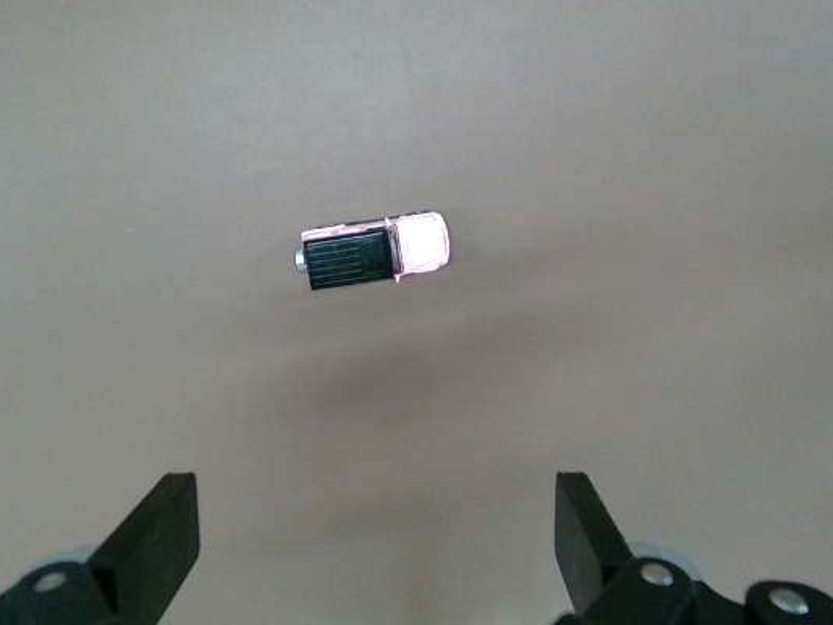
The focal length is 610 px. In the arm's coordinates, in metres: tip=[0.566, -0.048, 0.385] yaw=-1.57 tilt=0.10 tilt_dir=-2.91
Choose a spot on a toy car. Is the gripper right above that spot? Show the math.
Toy car: pixel (376, 252)
Spot straight below the gripper: (394, 253)
Offset right in the picture: about -0.015 m
Offset up in the picture: about 0.001 m
Picture right, in the arm's axes = (cos(yaw), sin(yaw)) = (cos(-1.57), sin(-1.57)) = (0.001, -1.000)
Picture up, in the arm's axes = (-sin(yaw), cos(yaw)) = (1.000, 0.001)
Move = offset right * picture right + offset up * picture up = -0.015 * (0.001, -1.000) + 0.001 * (1.000, 0.001) = (0.001, 0.015) m
Target = tip + move = (0.566, -0.048) + (0.001, 0.015) = (0.567, -0.033) m
Distance to move = sqrt(0.001^2 + 0.015^2) = 0.015 m
Lined up (within 0.02 m)? 0.015 < 0.02, so yes
